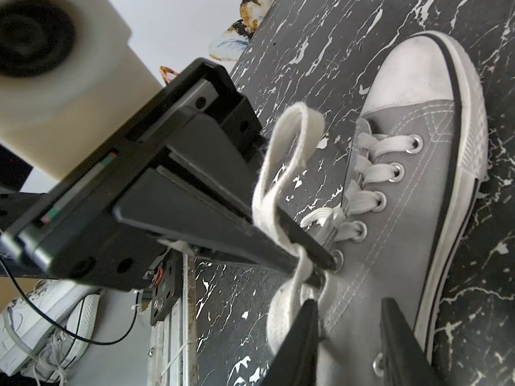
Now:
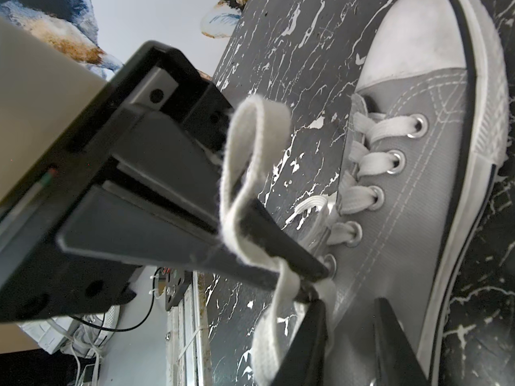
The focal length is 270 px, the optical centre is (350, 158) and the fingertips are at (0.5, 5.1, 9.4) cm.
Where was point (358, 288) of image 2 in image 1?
[363, 278]
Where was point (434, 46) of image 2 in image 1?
[428, 82]
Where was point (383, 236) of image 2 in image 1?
[386, 233]
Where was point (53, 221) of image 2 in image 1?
[113, 195]
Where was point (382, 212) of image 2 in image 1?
[385, 213]
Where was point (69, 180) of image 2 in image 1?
[128, 163]
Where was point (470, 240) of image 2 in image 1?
[457, 247]
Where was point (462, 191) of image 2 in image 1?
[451, 199]
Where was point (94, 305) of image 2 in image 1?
[120, 282]
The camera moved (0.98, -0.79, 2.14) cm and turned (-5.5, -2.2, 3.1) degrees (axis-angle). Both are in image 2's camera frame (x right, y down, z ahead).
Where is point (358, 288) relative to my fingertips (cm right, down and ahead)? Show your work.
Match in image 1: (363, 278)
Lens distortion: small
With the camera's turn undone = (363, 278) rotated by (5.5, 2.2, -3.1) degrees = (378, 247)
Parallax in y = 247 - 288 = -41 px
Pixels from centre = 247 - 158 = 89 px
Depth = (focal length × move down - pixels from centre × move ahead) / parallax = (270 × (-0.79) - 89 × 2.14) / (-41) = (-213.3 - 190.46) / (-41) = -403.76 / (-41) = 9.8 cm
Right of the camera ≈ 0.3 cm
Down from the camera ≈ 4.4 cm
From the fingertips = (right, down, depth) - fingertips = (0.3, 4.4, 9.8) - (0.5, 5.1, 9.4) = (-0.2, -0.7, 0.4) cm
Is that point where the fingertips would close? maybe
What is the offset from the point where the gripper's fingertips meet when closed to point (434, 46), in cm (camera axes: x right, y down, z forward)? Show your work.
Match in image 1: (428, 82)
Lens distortion: small
With the camera's turn undone = (428, 82) rotated by (5.5, 2.2, -3.1) degrees = (437, 47)
Parallax in x = 437 - 434 = 3 px, too small to triangulate
Depth by eye ≈ 11.8 cm
Right of the camera ≈ 3.7 cm
Down from the camera ≈ -4.6 cm
From the fingertips = (right, down, depth) - fingertips = (3.7, -4.6, 11.8) - (0.5, 5.1, 9.4) = (3.2, -9.7, 2.4) cm
Is that point where the fingertips would close? no
